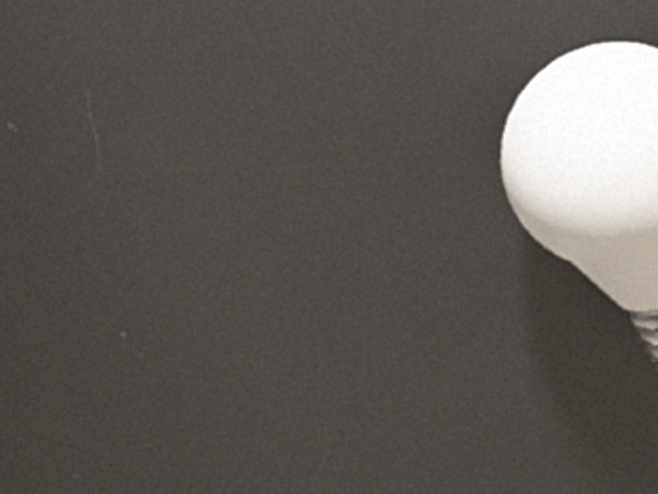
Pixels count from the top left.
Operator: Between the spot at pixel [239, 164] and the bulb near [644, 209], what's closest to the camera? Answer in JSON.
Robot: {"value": "bulb near [644, 209]"}
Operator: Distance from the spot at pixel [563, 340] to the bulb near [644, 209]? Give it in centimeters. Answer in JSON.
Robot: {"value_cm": 6.5}
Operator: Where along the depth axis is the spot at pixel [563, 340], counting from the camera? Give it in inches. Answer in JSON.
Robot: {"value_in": 8.3}
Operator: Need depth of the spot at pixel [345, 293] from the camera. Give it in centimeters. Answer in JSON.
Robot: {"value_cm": 21.5}
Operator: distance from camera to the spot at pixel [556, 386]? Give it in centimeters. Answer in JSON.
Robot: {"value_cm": 21.5}
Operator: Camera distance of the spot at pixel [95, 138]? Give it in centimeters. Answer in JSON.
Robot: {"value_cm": 21.1}
